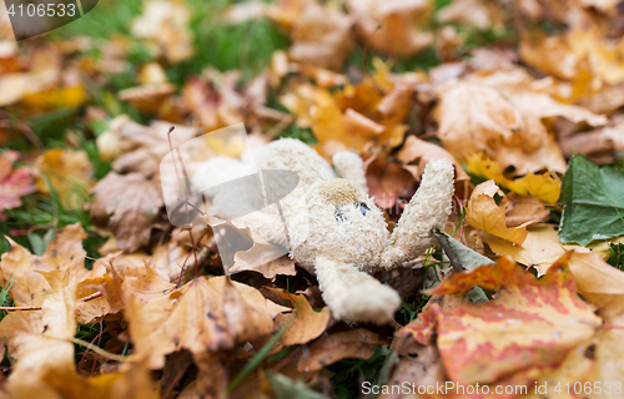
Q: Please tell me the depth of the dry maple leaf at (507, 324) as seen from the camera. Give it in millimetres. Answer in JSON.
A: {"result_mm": 279}
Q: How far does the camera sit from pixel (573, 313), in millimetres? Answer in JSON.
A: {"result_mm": 281}
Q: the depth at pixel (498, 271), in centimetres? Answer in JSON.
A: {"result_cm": 29.4}
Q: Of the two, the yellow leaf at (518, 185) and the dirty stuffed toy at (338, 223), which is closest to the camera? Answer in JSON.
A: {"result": "dirty stuffed toy"}
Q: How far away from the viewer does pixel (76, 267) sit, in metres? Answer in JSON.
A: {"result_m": 0.413}
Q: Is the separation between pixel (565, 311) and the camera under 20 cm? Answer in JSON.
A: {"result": false}
